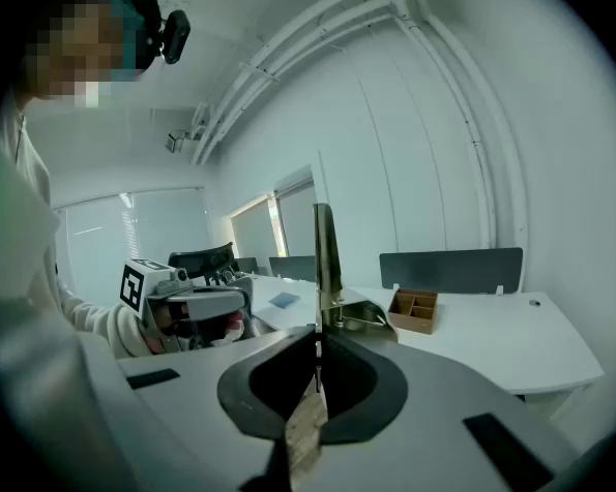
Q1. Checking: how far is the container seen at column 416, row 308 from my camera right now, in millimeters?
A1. ~542 mm

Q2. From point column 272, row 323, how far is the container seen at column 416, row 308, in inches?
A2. ~29.5 in

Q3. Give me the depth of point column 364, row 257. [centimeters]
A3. ~109.6 cm

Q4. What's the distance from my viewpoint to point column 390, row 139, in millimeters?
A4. ~803 mm

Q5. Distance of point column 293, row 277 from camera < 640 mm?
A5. no

